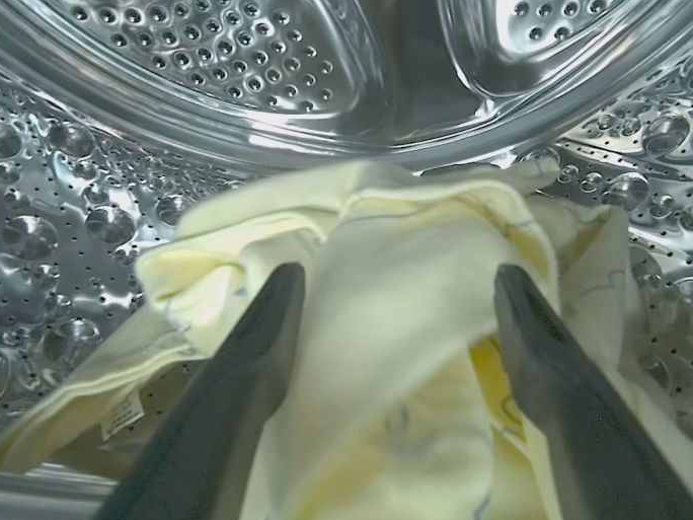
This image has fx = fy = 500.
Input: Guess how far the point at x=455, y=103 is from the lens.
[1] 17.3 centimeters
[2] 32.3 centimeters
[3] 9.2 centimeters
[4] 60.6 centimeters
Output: 2
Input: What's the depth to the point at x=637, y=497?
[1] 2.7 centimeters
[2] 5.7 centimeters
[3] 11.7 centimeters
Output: 2
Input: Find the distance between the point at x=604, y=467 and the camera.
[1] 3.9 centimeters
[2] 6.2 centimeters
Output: 2
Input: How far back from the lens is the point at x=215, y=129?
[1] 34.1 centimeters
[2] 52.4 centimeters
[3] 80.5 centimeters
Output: 1
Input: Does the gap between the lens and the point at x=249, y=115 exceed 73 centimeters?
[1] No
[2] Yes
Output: 1
